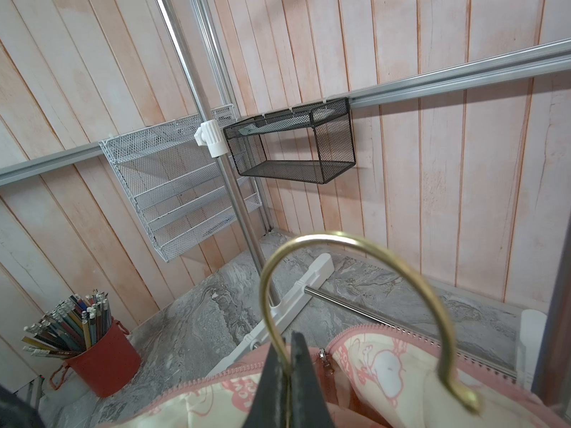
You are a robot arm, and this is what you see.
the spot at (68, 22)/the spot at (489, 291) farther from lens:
the spot at (68, 22)
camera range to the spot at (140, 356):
56 centimeters
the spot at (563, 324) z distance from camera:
17 centimeters
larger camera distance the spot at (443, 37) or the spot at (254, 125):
the spot at (254, 125)
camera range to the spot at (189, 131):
62 centimeters
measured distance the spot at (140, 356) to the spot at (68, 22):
72 centimeters
